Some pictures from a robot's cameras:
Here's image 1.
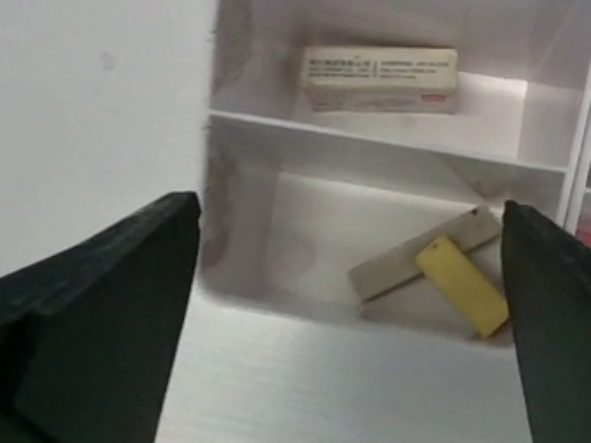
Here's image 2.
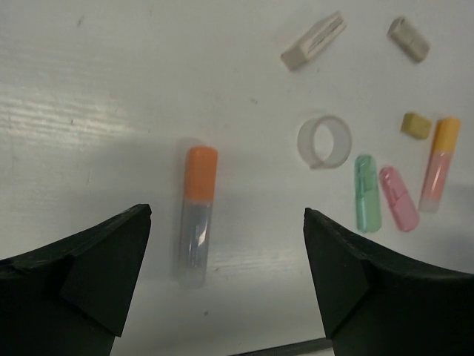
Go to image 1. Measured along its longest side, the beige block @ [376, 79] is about 0.054 m.
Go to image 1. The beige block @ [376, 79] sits 0.236 m from the camera.
